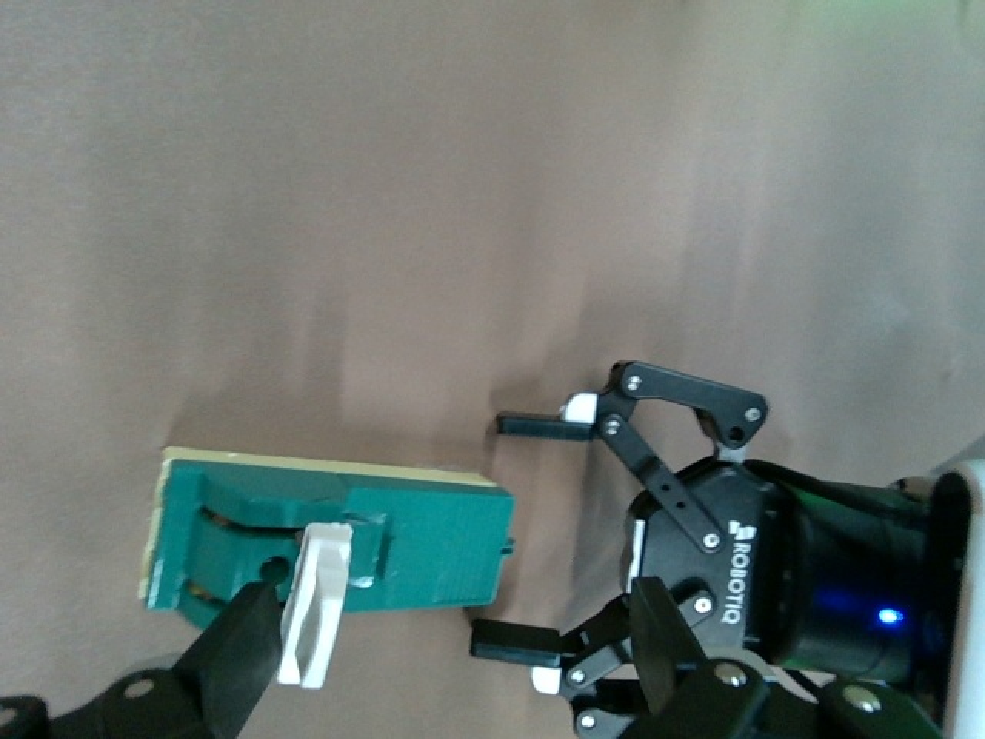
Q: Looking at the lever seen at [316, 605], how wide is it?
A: 1.3 cm
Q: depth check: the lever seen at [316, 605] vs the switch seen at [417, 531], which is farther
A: The switch
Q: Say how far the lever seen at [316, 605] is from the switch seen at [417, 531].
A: 6.2 cm
